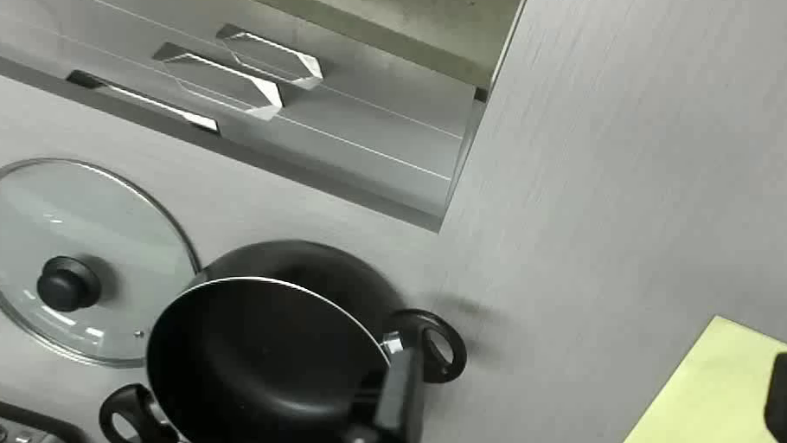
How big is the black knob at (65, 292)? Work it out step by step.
True span: about 5.4 cm
Edge pixels: (58, 310), (80, 261)
Apparent span = sqrt((80 - 58)^2 + (310 - 261)^2) = 54 px
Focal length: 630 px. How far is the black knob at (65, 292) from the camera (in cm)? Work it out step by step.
Depth = focal length * true span / apparent span = 630 * 5.4 / 54 = 63.0 cm
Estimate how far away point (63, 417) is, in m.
0.786
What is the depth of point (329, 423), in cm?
69.8
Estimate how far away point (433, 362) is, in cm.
58.6
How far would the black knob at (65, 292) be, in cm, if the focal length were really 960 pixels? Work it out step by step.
Depth = focal length * true span / apparent span = 960 * 5.4 / 54 = 96.0 cm
